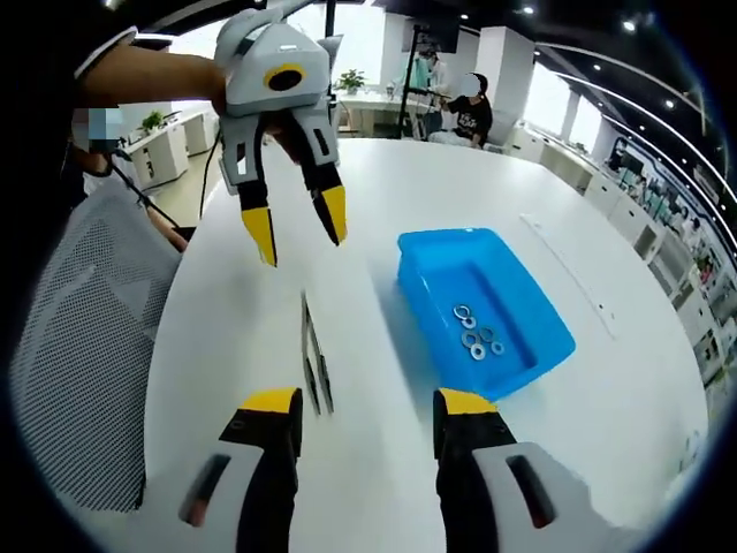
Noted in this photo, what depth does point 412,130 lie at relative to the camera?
2041 mm

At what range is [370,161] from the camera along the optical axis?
1.639ft

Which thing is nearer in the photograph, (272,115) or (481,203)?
(272,115)

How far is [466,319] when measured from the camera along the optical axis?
226mm

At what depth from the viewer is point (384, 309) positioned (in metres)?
0.232

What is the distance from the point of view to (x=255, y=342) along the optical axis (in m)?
0.194

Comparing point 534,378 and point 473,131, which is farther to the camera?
point 473,131

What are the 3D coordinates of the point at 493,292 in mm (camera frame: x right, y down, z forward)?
(139, 12, 252)

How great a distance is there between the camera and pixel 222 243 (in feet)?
0.917

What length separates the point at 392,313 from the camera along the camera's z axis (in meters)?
0.229

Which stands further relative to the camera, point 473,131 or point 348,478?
point 473,131

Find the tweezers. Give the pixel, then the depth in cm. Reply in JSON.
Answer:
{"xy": [313, 361], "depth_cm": 19.0}

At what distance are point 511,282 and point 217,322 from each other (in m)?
0.303

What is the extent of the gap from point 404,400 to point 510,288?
159 millimetres

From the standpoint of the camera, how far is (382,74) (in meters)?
2.297

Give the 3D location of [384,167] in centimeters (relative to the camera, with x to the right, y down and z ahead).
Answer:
(2.7, -24.3, 47.9)

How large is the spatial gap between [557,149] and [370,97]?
230.2 centimetres

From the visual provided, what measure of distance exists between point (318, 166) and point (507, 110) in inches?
173.93
